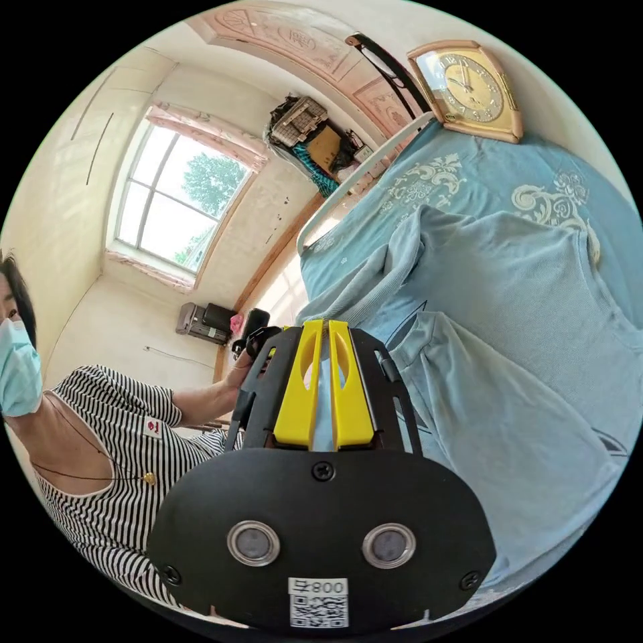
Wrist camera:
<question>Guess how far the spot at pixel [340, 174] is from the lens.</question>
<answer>About 1.652 m from the camera.</answer>
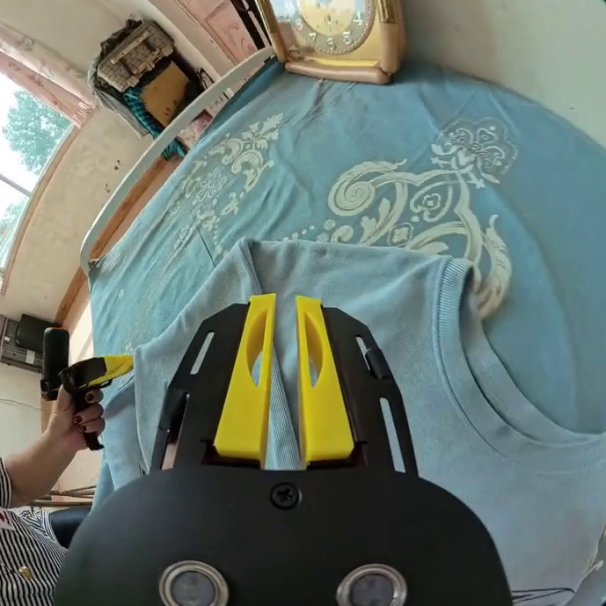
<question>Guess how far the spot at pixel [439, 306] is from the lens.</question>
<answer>About 0.208 m from the camera.</answer>
